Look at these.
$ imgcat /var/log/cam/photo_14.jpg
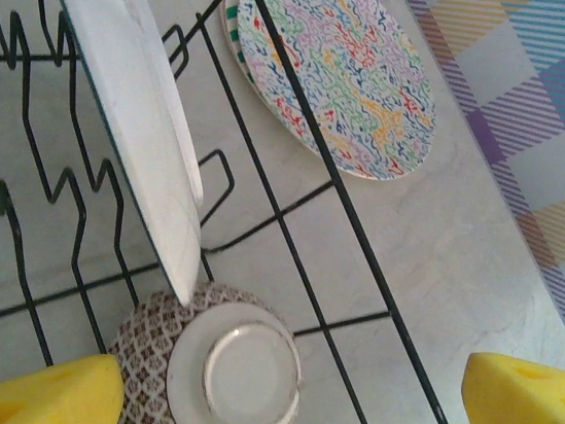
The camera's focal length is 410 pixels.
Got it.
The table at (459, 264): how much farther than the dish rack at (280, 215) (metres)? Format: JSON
{"answer_m": 0.188}
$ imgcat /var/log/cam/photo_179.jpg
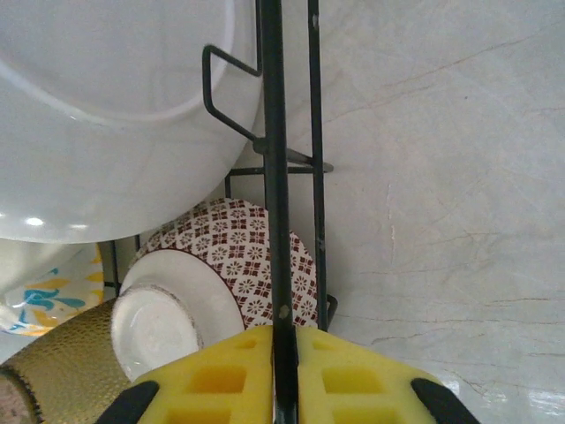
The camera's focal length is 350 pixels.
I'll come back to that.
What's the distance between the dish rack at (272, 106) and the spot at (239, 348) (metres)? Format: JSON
{"answer_m": 0.052}
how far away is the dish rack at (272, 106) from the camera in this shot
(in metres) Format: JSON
{"answer_m": 0.067}
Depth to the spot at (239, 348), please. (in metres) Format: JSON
{"answer_m": 0.077}
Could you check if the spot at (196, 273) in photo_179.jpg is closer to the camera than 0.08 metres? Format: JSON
{"answer": false}
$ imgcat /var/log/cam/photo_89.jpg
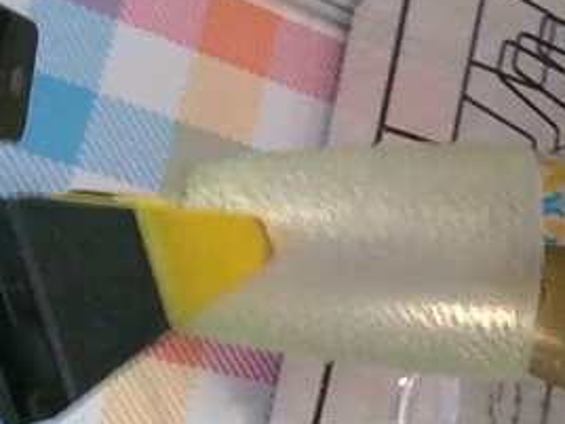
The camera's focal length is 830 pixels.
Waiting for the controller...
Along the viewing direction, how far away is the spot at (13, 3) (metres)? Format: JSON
{"answer_m": 0.921}
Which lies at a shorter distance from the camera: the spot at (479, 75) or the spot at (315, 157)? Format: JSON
{"answer": "spot at (315, 157)"}
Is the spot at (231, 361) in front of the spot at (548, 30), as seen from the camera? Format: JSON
{"answer": false}
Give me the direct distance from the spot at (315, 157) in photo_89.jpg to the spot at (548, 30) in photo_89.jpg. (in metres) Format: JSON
{"answer_m": 0.392}
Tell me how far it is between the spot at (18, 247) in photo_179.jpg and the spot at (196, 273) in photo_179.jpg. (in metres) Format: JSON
{"answer_m": 0.117}
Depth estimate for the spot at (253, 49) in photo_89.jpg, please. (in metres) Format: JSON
{"answer_m": 1.015}
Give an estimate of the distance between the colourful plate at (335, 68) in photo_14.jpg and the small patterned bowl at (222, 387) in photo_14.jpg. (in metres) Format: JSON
{"answer_m": 0.337}
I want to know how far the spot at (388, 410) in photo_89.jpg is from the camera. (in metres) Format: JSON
{"answer_m": 0.647}
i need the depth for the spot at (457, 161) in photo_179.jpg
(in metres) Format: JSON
{"answer_m": 0.168}
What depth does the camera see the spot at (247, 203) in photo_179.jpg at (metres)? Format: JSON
{"answer_m": 0.170}
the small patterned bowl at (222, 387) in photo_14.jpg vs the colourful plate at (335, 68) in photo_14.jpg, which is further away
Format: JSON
{"answer": "colourful plate"}
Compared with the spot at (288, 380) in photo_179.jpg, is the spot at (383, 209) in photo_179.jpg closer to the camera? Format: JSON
{"answer": false}
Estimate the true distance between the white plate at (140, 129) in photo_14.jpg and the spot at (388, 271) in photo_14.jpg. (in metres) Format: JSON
{"answer_m": 0.313}
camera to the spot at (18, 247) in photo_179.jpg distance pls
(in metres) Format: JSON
{"answer_m": 0.189}
